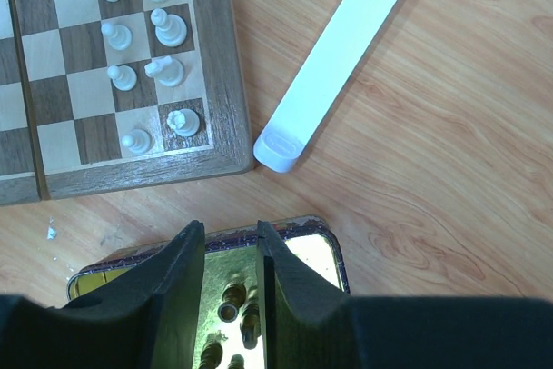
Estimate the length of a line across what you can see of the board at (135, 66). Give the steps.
Actual size ≈ 14.5 cm
Opposite edges: (28, 82), (237, 51)
Apparent size = √((237 − 28)² + (82 − 51)²) = 211 px
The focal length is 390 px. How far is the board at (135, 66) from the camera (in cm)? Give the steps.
Depth = focal length × actual size ÷ apparent size = 390 × 14.5 ÷ 211 = 26.8 cm
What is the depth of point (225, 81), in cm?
25.1
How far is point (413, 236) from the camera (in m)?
0.269
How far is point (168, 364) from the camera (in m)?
0.082
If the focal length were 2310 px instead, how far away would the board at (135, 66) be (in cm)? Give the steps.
Depth = focal length × actual size ÷ apparent size = 2310 × 14.5 ÷ 211 = 158.7 cm
